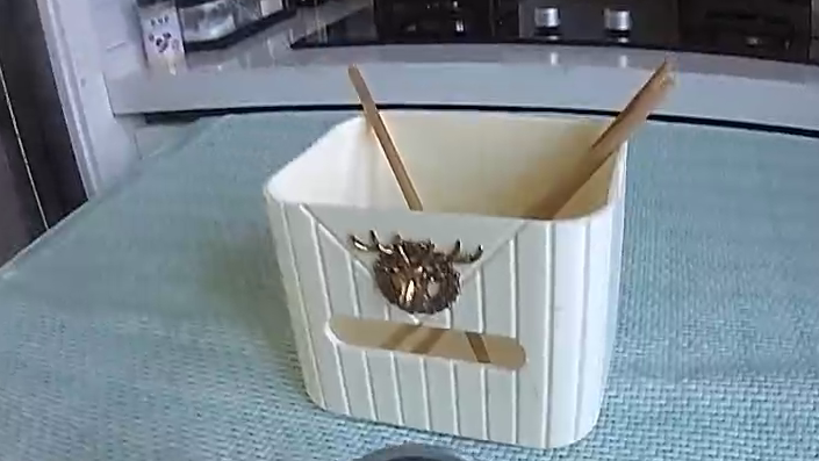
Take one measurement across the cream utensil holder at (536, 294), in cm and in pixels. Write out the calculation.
Real size ≈ 15.5 cm
Edges: (281, 268), (618, 285)
Apparent size = √((618 − 281)² + (285 − 268)²) = 337 px
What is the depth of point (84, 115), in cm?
87.6
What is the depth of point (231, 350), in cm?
44.1
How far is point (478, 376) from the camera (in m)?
0.327
